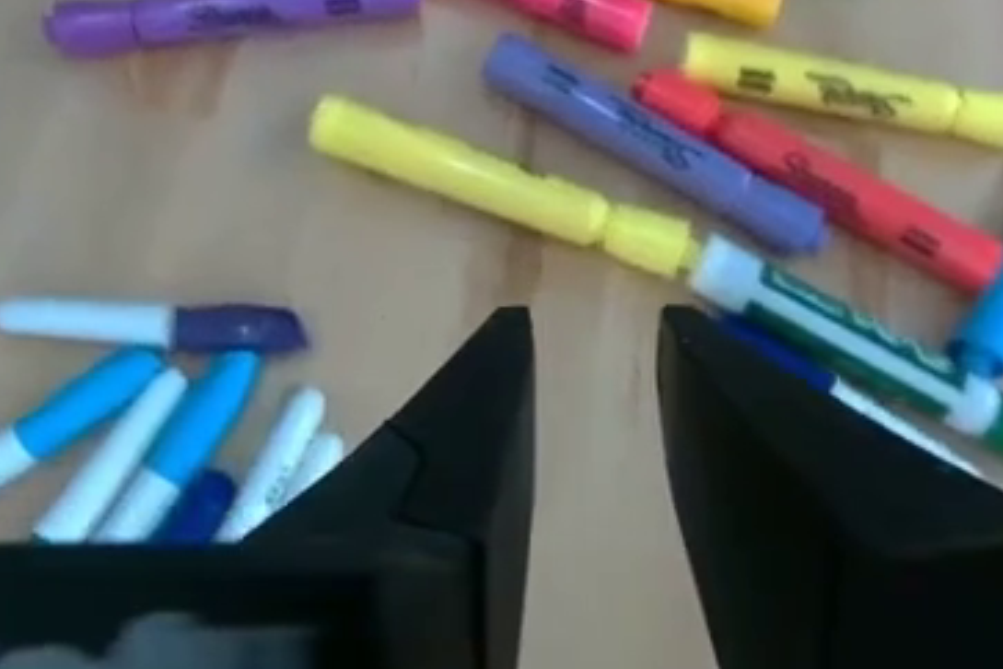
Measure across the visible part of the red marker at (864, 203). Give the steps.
Real span ≈ 12.3 cm
Opposite edges: (635, 83), (995, 272)
Span in pixels = sqrt((995 - 635)^2 + (272 - 83)^2) = 407 px
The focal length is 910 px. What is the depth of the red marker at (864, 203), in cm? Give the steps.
Distance = focal length * real span / span in pixels = 910 * 12.3 / 407 = 27.5 cm
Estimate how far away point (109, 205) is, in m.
0.27
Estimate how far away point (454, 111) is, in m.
0.30
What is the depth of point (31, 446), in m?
0.23
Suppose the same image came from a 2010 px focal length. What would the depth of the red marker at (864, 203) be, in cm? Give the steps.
Distance = focal length * real span / span in pixels = 2010 * 12.3 / 407 = 60.7 cm
